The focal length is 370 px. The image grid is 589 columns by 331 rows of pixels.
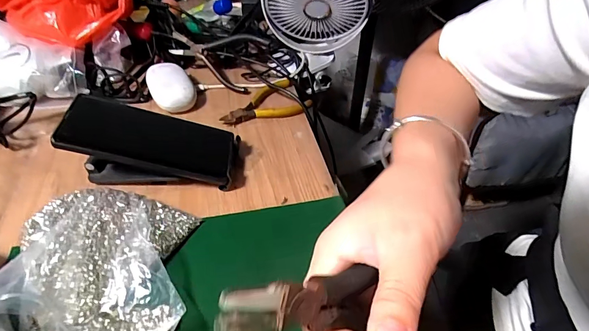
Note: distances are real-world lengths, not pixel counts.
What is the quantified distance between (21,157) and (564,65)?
52.8 cm

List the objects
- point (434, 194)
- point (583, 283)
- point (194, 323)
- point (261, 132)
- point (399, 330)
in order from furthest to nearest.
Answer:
point (261, 132) → point (194, 323) → point (583, 283) → point (434, 194) → point (399, 330)

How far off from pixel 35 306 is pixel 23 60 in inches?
13.22

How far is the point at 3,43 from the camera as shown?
49.6 centimetres

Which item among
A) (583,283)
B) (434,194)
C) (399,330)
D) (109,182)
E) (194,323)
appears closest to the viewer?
(399,330)

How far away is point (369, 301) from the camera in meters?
0.173

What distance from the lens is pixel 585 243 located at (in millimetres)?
208

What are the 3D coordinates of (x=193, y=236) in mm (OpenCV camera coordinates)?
(-94, 66, 347)

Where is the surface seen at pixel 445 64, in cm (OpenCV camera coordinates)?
(12.6, -8.5, 31.3)

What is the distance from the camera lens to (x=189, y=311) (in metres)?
0.295

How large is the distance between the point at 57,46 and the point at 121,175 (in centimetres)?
25.7

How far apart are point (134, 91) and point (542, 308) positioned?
1.702 ft

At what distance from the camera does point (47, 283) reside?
292 mm

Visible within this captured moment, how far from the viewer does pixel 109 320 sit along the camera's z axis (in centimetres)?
28.1

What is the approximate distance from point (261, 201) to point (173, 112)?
0.194 metres

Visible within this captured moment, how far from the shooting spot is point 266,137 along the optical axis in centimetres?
46.1

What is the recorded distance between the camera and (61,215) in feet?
1.048

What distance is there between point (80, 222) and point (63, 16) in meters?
0.328

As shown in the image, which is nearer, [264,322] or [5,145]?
[264,322]

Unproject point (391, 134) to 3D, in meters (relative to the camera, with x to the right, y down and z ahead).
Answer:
(0.067, -0.022, 0.258)

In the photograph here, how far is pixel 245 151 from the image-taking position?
1.447 feet

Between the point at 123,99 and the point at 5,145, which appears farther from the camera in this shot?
the point at 123,99

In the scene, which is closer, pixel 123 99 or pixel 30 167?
pixel 30 167
